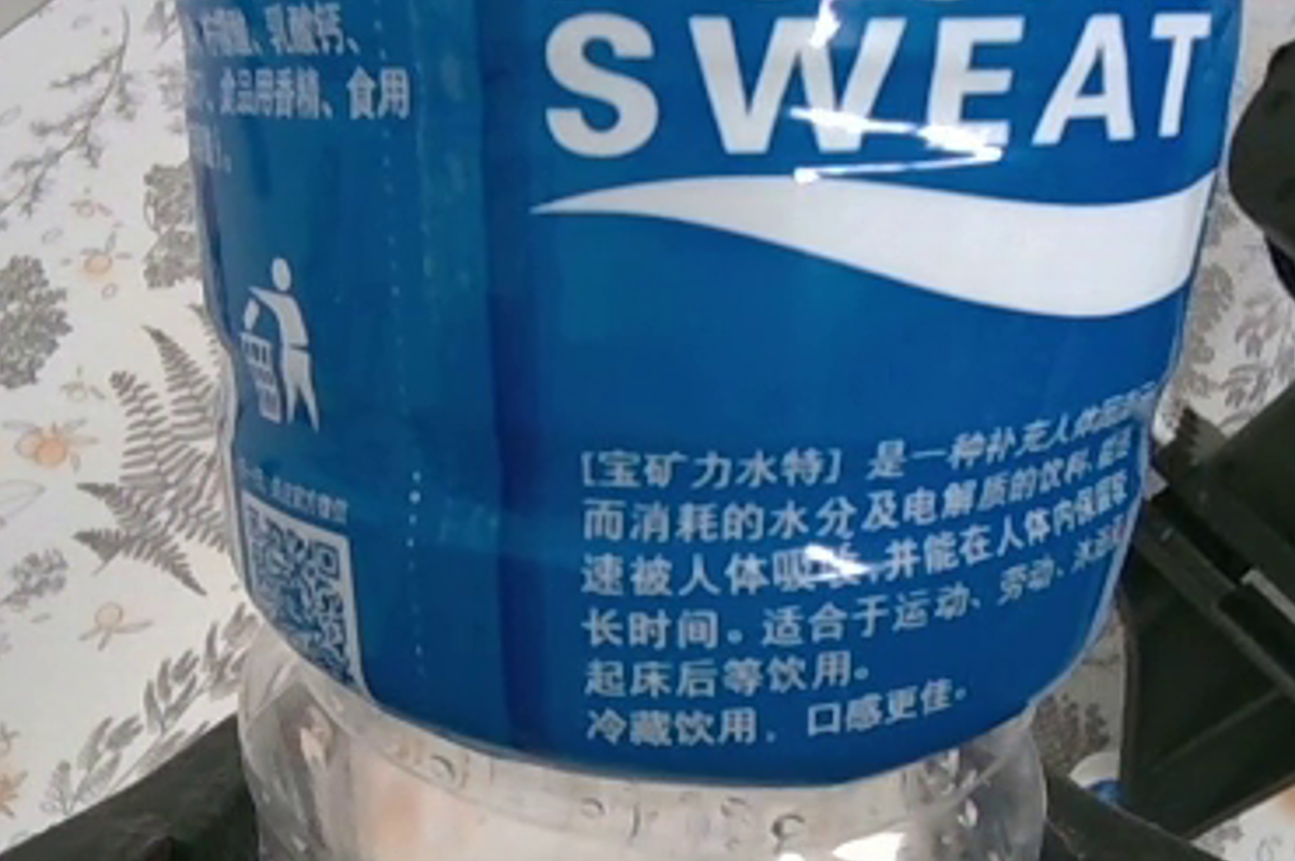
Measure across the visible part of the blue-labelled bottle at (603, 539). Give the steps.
Physical span ≈ 5.1 cm
Edges: (243, 539), (1125, 539)
Apparent span = 1125 - 243 = 882 px
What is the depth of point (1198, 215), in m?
0.073
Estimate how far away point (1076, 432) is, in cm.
7.0
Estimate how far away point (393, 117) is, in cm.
6.3
